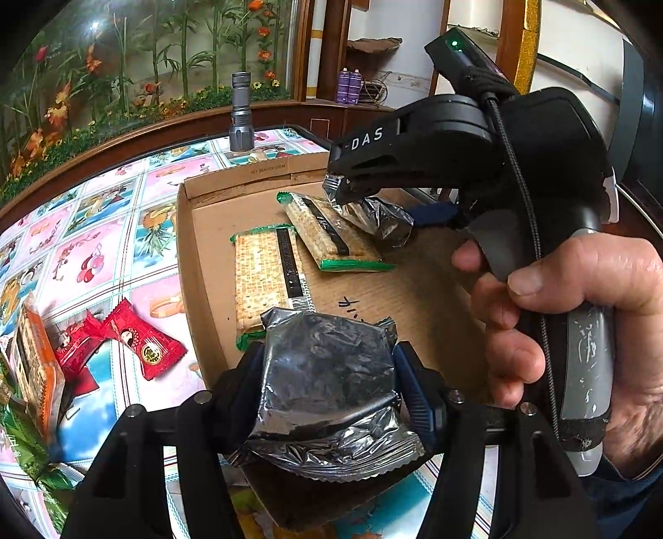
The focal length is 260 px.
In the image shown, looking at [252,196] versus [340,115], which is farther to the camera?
[340,115]

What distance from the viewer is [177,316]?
15.7 centimetres

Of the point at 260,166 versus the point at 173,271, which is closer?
the point at 173,271

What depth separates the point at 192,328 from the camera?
0.11 m

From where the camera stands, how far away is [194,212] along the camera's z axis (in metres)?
0.25

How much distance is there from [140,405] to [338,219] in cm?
18.2

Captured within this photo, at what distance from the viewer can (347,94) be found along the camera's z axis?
1140mm

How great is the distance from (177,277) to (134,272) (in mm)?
51

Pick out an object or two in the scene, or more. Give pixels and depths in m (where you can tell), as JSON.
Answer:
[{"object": "pink-and-blue cartoon tablecloth", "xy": [83, 256]}, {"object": "brown box", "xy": [414, 299], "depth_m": 0.187}]

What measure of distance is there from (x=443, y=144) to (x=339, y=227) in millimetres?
121

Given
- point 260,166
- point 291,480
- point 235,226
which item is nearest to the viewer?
point 291,480

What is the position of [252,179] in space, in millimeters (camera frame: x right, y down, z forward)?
(-90, -115, 268)

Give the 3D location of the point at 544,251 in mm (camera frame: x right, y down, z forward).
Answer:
(77, -10, 68)

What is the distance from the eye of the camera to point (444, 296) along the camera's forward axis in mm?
193

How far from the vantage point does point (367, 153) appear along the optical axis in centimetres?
10.2

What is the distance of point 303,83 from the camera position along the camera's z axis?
1058mm

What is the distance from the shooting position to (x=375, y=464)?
0.08 meters

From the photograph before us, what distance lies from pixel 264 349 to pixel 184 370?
7.4 cm
